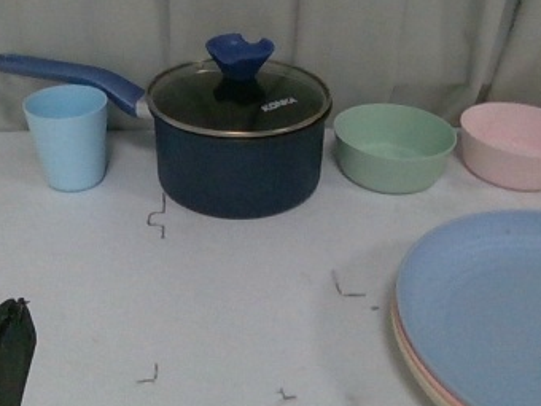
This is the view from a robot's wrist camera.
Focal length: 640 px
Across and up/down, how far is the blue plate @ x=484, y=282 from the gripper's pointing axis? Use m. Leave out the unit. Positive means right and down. (0.194, 0.246)
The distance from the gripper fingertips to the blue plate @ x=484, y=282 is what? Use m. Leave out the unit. 0.433
